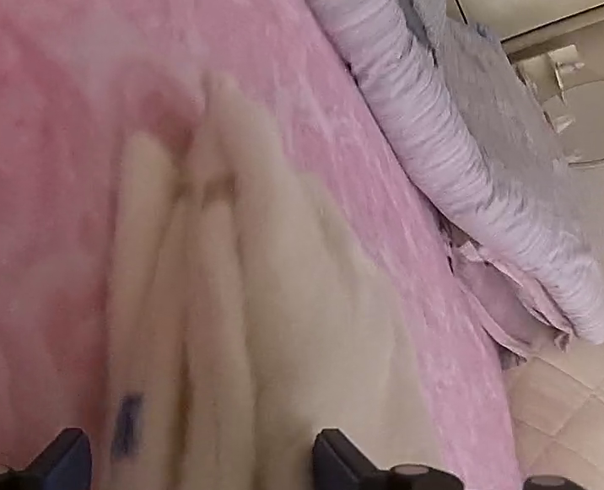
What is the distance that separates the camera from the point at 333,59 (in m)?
0.747

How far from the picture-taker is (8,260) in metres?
0.165

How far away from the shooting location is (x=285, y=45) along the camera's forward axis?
57.6 cm

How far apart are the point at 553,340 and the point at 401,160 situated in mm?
644

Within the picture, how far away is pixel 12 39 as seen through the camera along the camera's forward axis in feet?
0.660

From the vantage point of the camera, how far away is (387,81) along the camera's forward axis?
818 millimetres

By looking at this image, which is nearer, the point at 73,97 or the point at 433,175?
the point at 73,97

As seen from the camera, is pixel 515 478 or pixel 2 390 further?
pixel 515 478

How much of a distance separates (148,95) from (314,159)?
0.879 ft

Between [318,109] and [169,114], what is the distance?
0.320 m

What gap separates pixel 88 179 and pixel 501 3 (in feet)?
7.343

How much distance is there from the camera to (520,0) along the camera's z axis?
2.089 m

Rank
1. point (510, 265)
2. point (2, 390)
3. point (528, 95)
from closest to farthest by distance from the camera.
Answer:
point (2, 390)
point (510, 265)
point (528, 95)

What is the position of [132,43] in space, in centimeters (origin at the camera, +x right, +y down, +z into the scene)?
(-8.3, -10.4, 29.8)

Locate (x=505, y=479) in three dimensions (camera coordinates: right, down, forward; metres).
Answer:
(0.367, 0.397, 1.002)

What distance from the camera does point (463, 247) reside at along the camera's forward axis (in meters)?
1.071

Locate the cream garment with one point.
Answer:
[218,293]

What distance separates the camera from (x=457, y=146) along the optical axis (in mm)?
919
